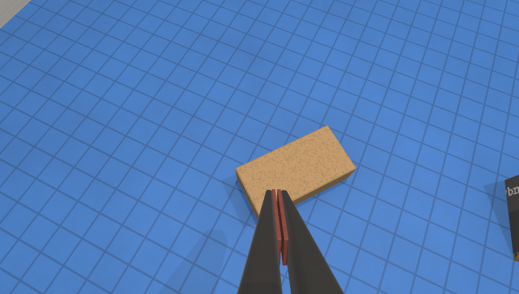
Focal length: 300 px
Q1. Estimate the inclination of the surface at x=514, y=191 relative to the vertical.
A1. 0 deg

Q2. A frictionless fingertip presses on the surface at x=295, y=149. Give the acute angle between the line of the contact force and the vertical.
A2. 0 deg

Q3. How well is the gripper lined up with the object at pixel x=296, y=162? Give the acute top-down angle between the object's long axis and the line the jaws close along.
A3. 27 deg

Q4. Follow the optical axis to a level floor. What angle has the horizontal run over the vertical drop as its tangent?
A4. 23 deg

